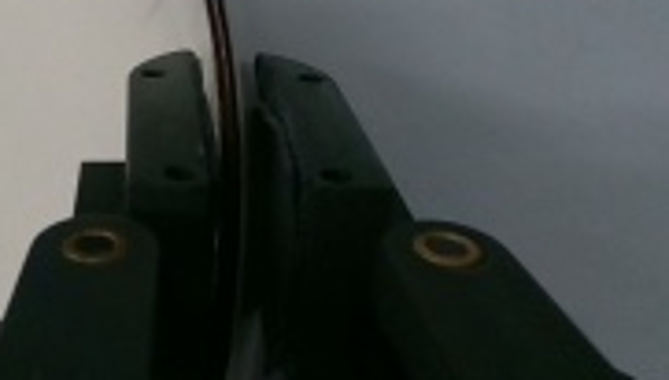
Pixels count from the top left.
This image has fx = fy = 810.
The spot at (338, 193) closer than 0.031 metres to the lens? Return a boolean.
false
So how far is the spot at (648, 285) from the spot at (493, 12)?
approx. 0.044 metres
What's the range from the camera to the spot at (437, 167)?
approx. 0.128 metres
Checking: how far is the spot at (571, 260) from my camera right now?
approx. 0.119 metres
